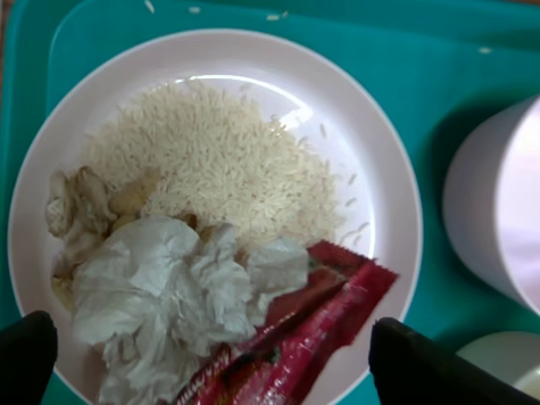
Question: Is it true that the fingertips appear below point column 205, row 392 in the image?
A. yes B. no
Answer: B.

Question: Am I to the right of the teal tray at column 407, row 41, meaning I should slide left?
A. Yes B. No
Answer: B.

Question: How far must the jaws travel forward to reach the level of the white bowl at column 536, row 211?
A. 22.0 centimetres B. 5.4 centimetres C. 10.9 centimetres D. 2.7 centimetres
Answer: C.

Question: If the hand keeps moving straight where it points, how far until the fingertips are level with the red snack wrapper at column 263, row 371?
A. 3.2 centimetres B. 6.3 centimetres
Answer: A.

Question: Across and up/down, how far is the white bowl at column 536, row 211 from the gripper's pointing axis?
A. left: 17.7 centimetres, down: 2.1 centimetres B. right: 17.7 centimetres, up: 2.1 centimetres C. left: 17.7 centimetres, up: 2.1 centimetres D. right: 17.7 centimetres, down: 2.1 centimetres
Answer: D.

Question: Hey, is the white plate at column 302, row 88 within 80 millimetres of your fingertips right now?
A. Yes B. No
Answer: B.

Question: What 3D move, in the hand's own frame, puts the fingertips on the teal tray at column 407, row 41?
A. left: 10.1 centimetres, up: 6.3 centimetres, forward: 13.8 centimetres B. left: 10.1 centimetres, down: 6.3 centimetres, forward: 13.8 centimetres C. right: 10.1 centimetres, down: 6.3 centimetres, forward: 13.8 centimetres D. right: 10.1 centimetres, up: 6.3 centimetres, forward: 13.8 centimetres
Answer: D.

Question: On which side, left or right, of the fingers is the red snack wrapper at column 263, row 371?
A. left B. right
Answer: B.

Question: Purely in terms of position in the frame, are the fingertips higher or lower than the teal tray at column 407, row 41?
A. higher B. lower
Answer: B.

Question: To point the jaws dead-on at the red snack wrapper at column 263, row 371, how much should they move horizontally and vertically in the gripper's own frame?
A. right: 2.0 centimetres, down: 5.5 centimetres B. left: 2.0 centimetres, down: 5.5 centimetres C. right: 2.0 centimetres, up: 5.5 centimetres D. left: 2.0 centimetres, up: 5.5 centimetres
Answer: A.

